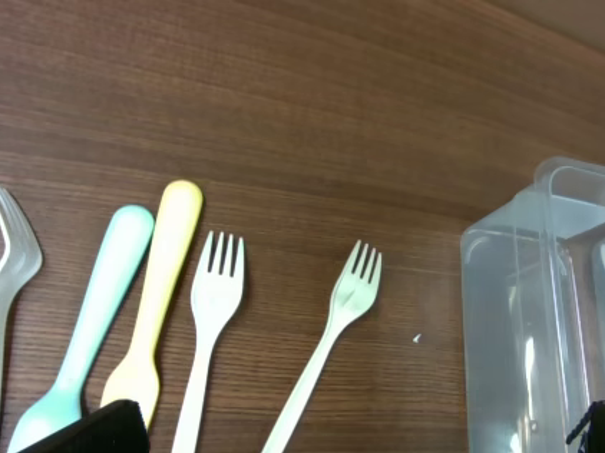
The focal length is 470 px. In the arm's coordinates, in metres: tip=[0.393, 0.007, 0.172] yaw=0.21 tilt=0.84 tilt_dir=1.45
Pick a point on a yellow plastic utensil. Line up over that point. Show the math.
Yellow plastic utensil: pixel (132, 384)
Where the gripper would land: (252, 416)
Offset right in the image ≈ -0.062 m
Offset up in the image ≈ 0.014 m
Image right, in the arm's axes = (cos(yaw), sin(yaw)) = (cos(0.21), sin(0.21)) = (0.978, 0.208)
Image up, in the arm's axes = (-sin(yaw), cos(yaw)) = (-0.208, 0.978)
Move = offset right * image right + offset up * image up = -0.062 * (0.978, 0.208) + 0.014 * (-0.208, 0.978) = (-0.064, 0.001) m
New position = tip + move = (0.393, 0.007) + (-0.064, 0.001) = (0.329, 0.008) m
Length of the move = sqrt((-0.064)^2 + 0.001^2) = 0.064 m
Lined up before the move (within 0.02 m)? 0.064 >= 0.02, so no
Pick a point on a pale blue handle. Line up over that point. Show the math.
Pale blue handle: pixel (126, 238)
Where the gripper would land: (252, 416)
Offset right in the image ≈ -0.077 m
Offset up in the image ≈ 0.091 m
Image right, in the arm's axes = (cos(yaw), sin(yaw)) = (cos(0.21), sin(0.21)) = (0.978, 0.208)
Image up, in the arm's axes = (-sin(yaw), cos(yaw)) = (-0.208, 0.978)
Move = offset right * image right + offset up * image up = -0.077 * (0.978, 0.208) + 0.091 * (-0.208, 0.978) = (-0.094, 0.073) m
New position = tip + move = (0.393, 0.007) + (-0.094, 0.073) = (0.299, 0.080) m
Length of the move = sqrt((-0.094)^2 + 0.073^2) = 0.119 m
Lined up before the move (within 0.02 m)? 0.119 >= 0.02, so no
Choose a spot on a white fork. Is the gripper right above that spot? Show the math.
White fork: pixel (15, 271)
Where the gripper would land: (252, 416)
Offset right in the image ≈ -0.125 m
Offset up in the image ≈ 0.067 m
Image right, in the arm's axes = (cos(yaw), sin(yaw)) = (cos(0.21), sin(0.21)) = (0.978, 0.208)
Image up, in the arm's axes = (-sin(yaw), cos(yaw)) = (-0.208, 0.978)
Move = offset right * image right + offset up * image up = -0.125 * (0.978, 0.208) + 0.067 * (-0.208, 0.978) = (-0.136, 0.040) m
New position = tip + move = (0.393, 0.007) + (-0.136, 0.040) = (0.257, 0.047) m
Length of the move = sqrt((-0.136)^2 + 0.040^2) = 0.142 m
Lined up (within 0.02 m)? 0.142 >= 0.02, so no
